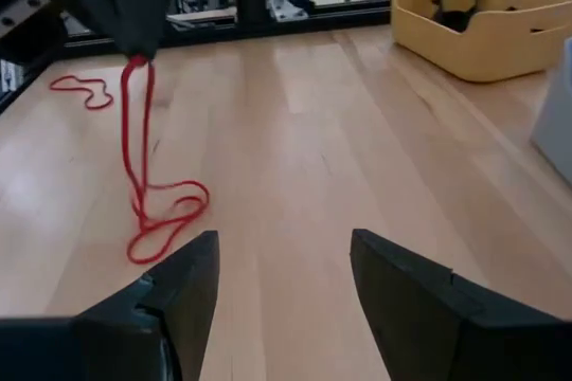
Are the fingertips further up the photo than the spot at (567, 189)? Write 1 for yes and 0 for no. 0
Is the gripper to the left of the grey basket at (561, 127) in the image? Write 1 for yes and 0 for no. 1
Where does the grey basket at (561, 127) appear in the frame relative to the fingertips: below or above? above
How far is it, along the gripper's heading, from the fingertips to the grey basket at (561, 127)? 16.8 cm
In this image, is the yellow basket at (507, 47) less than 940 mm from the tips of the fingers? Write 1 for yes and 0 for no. 1
